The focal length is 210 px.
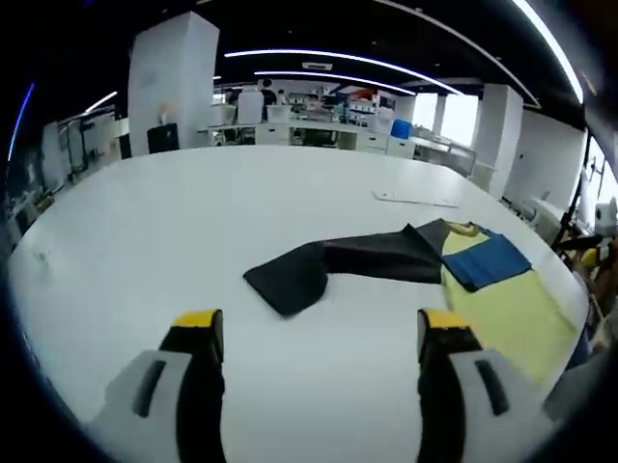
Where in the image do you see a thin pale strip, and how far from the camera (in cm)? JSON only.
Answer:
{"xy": [415, 200], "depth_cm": 53.7}

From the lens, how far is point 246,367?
0.15m

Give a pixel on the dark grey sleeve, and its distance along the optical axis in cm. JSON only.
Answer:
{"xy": [323, 267], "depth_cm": 26.2}

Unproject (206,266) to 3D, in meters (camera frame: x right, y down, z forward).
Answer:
(-0.162, 0.056, 0.261)

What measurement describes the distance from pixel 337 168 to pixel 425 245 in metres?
0.47

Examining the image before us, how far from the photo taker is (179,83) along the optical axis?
1.46 metres

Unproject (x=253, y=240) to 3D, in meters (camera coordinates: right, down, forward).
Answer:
(-0.106, 0.021, 0.325)

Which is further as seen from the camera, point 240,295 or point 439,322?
point 240,295

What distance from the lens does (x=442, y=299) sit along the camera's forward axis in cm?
24.0

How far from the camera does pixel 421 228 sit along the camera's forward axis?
0.40 meters

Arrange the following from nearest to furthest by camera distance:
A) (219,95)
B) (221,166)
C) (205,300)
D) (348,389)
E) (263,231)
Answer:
1. (348,389)
2. (205,300)
3. (263,231)
4. (221,166)
5. (219,95)

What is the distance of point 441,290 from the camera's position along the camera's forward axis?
254 millimetres

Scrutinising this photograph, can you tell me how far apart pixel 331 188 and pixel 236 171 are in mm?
327

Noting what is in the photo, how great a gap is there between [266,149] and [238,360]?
919 millimetres

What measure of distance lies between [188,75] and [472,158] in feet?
12.42

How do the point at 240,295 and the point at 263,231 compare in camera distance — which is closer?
the point at 240,295

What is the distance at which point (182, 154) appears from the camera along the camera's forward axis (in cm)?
84.8

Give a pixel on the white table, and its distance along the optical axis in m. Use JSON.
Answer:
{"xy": [144, 222], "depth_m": 0.331}

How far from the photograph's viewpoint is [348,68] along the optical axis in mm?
5051

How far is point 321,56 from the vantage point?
13.840 ft
